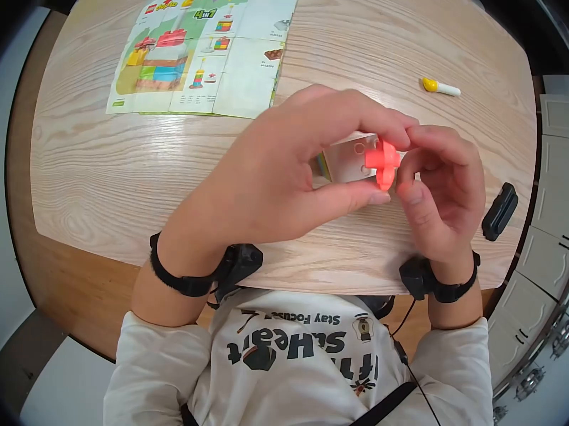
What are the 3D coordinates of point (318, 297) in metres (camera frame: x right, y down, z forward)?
(0.050, 0.127, 0.310)

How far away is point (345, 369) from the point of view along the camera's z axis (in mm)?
203

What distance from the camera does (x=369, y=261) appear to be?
266 mm

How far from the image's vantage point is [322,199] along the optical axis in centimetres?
12.5

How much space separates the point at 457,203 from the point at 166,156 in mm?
294

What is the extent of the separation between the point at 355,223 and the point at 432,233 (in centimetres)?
12.3

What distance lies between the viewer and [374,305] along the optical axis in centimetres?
40.6

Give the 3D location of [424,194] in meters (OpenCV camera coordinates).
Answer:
(0.088, -0.013, 0.118)

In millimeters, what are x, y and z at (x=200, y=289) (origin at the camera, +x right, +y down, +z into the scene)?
(-79, 70, 187)

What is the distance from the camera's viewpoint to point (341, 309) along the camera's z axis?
296 millimetres

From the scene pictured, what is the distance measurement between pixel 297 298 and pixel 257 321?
8.5 cm

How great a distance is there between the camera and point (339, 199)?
0.128 meters

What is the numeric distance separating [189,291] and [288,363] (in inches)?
5.07

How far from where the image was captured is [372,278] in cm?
27.4

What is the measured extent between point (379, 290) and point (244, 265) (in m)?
0.201

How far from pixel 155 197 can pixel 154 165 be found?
0.039 m

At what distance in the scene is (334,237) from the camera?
0.257 meters

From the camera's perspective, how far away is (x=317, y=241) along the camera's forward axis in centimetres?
25.7
